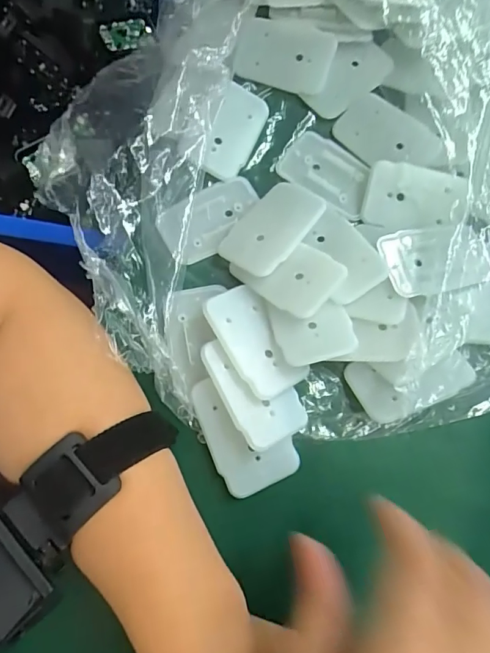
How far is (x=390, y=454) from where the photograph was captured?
258 millimetres

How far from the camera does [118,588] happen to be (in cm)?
19.7

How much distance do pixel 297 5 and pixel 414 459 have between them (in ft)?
1.01

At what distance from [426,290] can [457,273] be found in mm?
19

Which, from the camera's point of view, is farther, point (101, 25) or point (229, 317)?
point (101, 25)

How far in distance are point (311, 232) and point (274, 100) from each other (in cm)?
10.5

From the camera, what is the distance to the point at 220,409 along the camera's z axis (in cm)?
26.2

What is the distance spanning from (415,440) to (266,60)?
0.888 ft

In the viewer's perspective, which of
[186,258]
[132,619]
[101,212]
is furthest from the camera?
[186,258]

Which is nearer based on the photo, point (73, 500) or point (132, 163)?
point (73, 500)

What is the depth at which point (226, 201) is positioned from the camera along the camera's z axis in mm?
299

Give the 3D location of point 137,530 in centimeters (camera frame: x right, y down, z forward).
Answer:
(-4.8, 9.1, 20.0)

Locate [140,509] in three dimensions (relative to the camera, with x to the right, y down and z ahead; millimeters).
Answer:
(-47, 82, 202)

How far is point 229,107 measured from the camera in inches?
11.74

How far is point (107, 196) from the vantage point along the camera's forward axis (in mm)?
257

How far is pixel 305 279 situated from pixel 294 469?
110 millimetres

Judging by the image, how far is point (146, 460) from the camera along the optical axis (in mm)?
212

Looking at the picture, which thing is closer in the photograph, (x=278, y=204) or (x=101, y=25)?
(x=278, y=204)

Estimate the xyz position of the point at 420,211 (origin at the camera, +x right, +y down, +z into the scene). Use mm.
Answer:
(112, -74, 288)

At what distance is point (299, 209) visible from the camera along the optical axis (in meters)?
0.28

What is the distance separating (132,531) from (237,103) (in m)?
0.27

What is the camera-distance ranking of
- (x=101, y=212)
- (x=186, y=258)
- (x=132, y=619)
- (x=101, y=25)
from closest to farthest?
1. (x=132, y=619)
2. (x=101, y=212)
3. (x=186, y=258)
4. (x=101, y=25)

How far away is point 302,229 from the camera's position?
27.6 cm
